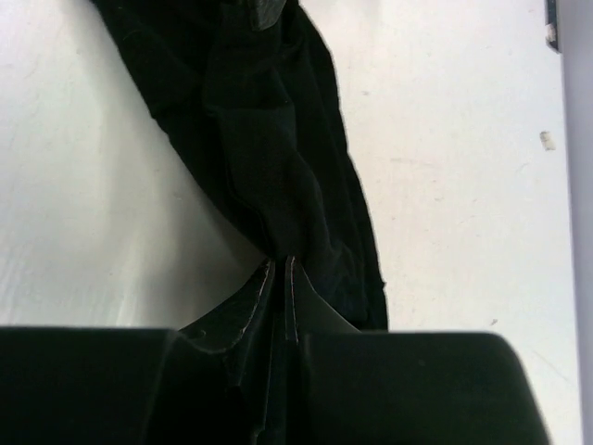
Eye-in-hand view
the camera and the point at <55, 259> less than 14 cm apart? True or false?
Answer:
false
Tell me how far into the scene the point at <81, 131> sits, measured from the camera. [cm]
Answer:
about 20.4 cm
Say which is nearer to the lens: the point at <258, 202> or the point at <573, 108>.
Answer:
the point at <258, 202>
What's the depth to the point at <517, 155> in cm?
Answer:
about 43.0 cm
I'd like the distance from the camera to the point at <556, 68>. [cm]
Answer:
about 51.3 cm
Quick one: depth of the point at <354, 111> in cm?
Answer:
about 30.9 cm
